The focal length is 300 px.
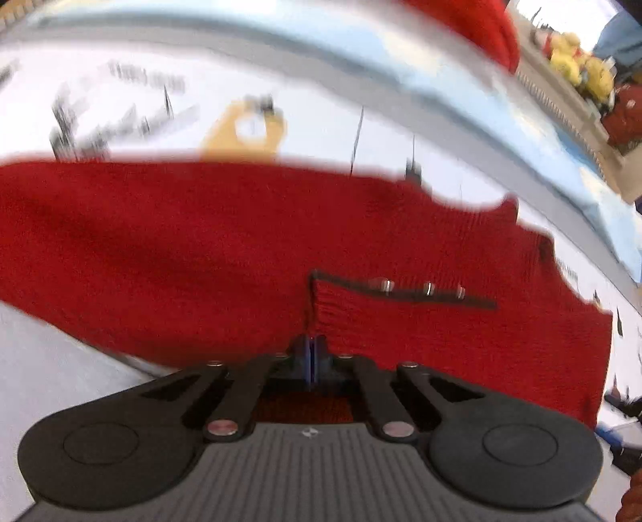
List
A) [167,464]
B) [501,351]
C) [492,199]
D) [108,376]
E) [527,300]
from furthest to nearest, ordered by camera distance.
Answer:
[492,199], [527,300], [501,351], [108,376], [167,464]

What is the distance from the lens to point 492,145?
1.272 feet

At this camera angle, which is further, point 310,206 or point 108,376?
point 310,206

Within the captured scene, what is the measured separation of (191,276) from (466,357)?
194 mm

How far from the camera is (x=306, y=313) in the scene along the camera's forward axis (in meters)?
0.18

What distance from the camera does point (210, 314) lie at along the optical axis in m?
0.16

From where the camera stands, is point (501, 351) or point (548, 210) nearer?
point (501, 351)

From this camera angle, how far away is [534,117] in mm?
477

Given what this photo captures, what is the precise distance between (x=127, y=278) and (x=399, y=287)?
180 mm

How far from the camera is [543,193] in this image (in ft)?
1.31

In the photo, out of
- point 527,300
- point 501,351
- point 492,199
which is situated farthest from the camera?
point 492,199

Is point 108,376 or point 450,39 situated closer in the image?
point 108,376

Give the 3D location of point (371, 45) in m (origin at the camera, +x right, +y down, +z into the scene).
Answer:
(0.086, -0.342, 0.356)

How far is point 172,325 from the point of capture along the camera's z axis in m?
0.15

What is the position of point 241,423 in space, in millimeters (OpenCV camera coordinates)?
(-17, 36, 62)

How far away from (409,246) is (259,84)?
22.4 cm

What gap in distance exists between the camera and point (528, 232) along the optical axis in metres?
0.29

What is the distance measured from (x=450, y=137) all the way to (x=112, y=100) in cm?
40.7

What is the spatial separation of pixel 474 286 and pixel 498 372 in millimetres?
75

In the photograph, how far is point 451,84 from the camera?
0.39 metres

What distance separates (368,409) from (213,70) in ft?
1.11

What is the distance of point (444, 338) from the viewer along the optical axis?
0.20 meters

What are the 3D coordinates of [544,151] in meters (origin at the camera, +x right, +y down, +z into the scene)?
(0.464, -0.240, 0.436)
